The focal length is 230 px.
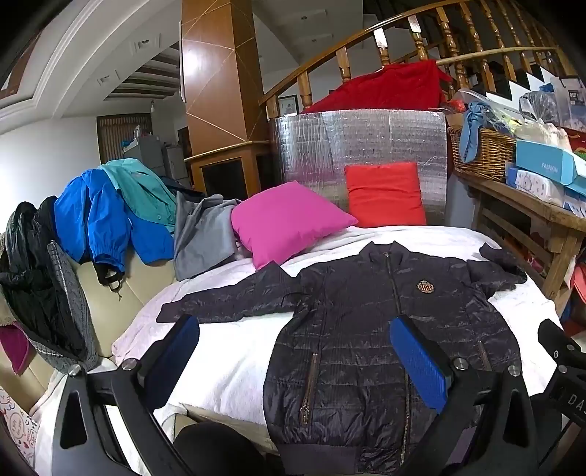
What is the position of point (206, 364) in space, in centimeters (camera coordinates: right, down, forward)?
(-18.9, 24.9, 41.2)

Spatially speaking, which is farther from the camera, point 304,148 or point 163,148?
point 163,148

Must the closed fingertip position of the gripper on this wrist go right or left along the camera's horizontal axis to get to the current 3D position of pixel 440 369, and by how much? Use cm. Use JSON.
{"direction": "right", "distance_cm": 5.4}

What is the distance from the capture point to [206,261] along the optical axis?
2.646ft

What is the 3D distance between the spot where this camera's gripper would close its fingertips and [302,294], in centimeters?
39.6

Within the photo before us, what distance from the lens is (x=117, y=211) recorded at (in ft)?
1.815

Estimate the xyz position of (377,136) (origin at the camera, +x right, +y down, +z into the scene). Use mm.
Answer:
(467, -626, 1062)

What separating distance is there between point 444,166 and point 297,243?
0.969 m

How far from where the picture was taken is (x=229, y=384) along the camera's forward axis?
366 mm

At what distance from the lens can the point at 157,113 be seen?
3954 mm

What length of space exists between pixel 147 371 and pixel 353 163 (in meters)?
1.304

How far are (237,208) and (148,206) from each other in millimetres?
379

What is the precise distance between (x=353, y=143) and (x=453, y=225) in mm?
801

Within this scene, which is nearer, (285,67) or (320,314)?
(320,314)

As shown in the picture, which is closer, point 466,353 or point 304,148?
point 466,353

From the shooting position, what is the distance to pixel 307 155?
1229mm

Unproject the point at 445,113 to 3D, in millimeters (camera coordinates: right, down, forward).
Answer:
(786, -700, 790)

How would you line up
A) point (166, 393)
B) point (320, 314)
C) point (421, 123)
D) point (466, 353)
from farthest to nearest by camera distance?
point (421, 123), point (320, 314), point (466, 353), point (166, 393)

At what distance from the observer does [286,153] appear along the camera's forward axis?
1.251m

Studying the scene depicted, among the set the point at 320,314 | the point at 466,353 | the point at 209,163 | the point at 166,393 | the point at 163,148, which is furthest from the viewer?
the point at 163,148

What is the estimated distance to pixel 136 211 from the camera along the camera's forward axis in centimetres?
67.9

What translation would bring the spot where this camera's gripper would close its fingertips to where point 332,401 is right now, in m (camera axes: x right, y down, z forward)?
(0.067, 0.222, 0.180)

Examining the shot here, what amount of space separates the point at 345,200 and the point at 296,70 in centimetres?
88.6

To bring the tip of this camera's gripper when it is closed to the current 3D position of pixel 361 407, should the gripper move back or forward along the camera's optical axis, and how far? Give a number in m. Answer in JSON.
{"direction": "forward", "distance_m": 0.157}

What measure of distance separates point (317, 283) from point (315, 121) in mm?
966

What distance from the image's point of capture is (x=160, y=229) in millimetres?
758

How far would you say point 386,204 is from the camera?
1029mm
